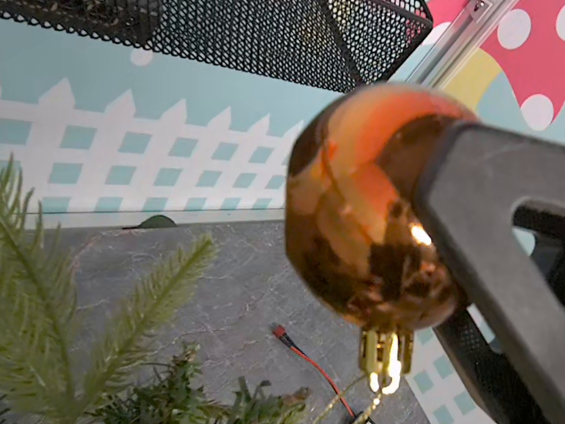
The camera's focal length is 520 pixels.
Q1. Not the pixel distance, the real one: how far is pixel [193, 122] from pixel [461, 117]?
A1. around 530 millimetres

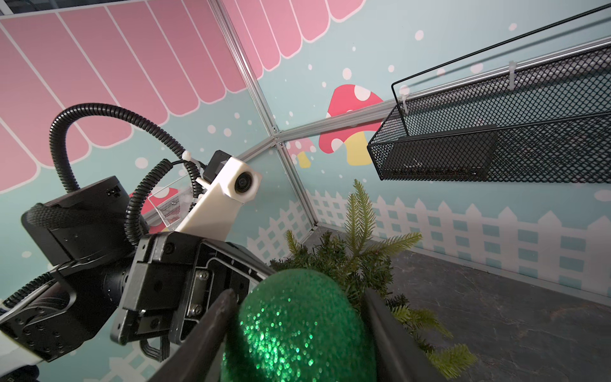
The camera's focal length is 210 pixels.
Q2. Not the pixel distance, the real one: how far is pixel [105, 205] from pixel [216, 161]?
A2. around 97 millimetres

